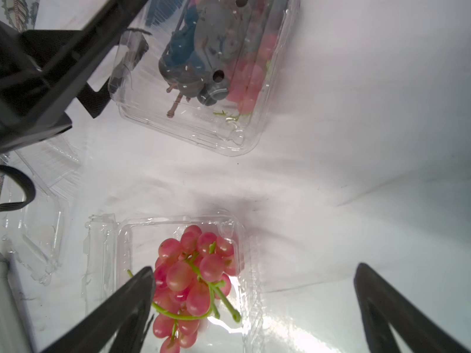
What distance is the empty open container at pixel (42, 214) from the robot's fingertips? Answer: Roughly 0.444 m.
